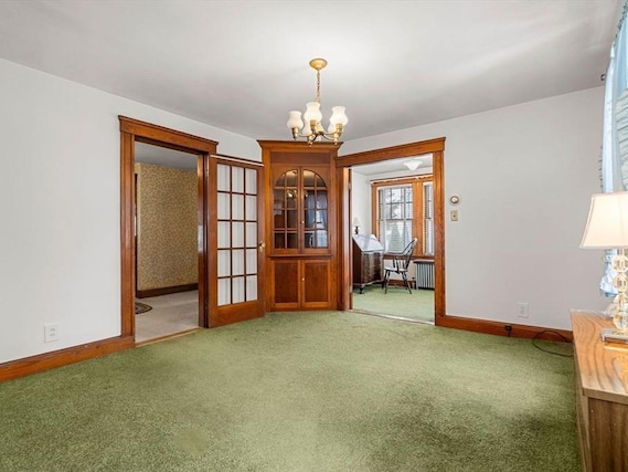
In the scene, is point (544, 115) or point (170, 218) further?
point (170, 218)

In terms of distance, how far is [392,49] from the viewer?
8.54 ft

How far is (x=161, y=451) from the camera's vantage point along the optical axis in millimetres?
1846

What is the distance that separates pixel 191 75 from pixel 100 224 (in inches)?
61.2

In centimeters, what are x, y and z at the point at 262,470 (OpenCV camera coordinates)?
(-24, 108, 170)

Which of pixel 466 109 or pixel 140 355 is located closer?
pixel 140 355

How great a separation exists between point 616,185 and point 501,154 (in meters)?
1.81

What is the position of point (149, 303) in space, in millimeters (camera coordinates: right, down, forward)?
(-2605, 1068, 5866)

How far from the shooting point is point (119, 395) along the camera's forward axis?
247cm

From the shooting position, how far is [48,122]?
3.01 metres

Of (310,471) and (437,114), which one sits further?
(437,114)

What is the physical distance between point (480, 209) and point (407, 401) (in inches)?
95.3

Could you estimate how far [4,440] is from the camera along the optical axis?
6.43 ft

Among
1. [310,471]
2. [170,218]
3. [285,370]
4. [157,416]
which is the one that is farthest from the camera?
[170,218]

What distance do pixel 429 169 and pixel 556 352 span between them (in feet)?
15.1

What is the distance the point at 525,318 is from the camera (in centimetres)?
364

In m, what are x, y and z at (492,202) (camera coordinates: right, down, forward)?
(1.89, -0.35, 3.84)

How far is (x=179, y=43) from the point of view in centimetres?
254

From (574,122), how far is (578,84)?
13.1 inches

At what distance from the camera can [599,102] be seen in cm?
323

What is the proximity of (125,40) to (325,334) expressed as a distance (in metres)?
3.05

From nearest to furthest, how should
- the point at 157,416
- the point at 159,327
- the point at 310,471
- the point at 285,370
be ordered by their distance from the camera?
the point at 310,471 → the point at 157,416 → the point at 285,370 → the point at 159,327

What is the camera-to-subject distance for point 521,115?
3.65m
